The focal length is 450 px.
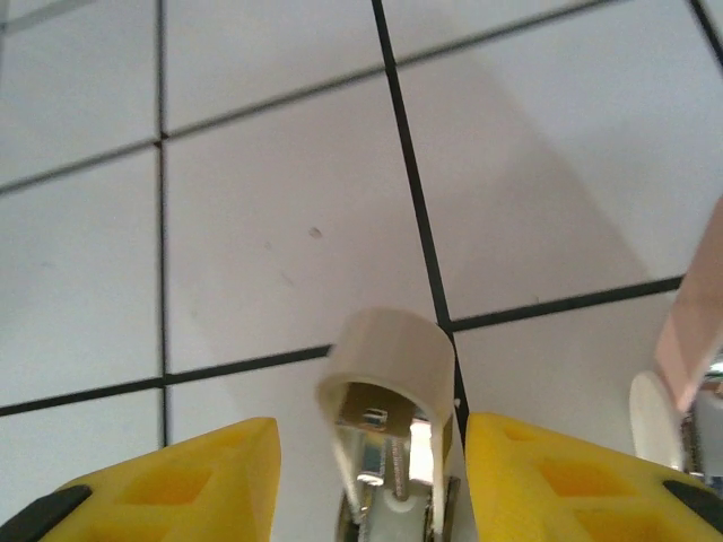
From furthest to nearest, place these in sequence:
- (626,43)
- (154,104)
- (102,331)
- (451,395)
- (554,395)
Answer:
(154,104) → (102,331) → (626,43) → (554,395) → (451,395)

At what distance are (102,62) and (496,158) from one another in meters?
0.190

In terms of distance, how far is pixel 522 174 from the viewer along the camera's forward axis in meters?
0.143

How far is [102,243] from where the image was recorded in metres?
0.181

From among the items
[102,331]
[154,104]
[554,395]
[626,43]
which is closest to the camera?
[554,395]

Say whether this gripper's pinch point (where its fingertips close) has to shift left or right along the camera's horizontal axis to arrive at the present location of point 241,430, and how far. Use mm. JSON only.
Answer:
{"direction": "left", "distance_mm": 24}

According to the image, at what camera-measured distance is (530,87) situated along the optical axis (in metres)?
0.151

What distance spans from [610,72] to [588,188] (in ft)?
0.137

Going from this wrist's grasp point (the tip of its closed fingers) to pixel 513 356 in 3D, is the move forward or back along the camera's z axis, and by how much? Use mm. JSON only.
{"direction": "forward", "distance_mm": 37}

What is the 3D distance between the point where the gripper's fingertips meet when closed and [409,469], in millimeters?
13

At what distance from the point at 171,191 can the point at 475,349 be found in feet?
0.433

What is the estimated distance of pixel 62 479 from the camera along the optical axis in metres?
0.157

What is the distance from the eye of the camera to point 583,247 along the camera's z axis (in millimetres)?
133

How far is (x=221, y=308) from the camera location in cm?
15.9

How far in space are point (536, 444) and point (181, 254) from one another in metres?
0.141

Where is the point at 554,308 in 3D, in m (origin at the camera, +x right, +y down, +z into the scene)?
(0.056, 0.010, 0.130)

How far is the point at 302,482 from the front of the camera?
13.6 centimetres

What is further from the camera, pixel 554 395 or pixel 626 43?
pixel 626 43

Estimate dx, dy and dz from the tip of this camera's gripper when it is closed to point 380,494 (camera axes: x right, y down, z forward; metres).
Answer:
(0.002, 0.017, 0.012)

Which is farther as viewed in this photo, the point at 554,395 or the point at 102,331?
the point at 102,331

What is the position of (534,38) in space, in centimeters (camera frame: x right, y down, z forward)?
(6.1, -8.3, 15.5)

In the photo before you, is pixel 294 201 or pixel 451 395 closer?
pixel 451 395

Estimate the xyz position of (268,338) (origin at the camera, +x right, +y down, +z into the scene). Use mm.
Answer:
(-31, 21, 151)

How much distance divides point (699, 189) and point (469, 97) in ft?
0.250

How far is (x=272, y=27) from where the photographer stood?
18.8 centimetres

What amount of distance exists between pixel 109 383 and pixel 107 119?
0.118 metres

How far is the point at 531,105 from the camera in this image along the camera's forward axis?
0.488ft
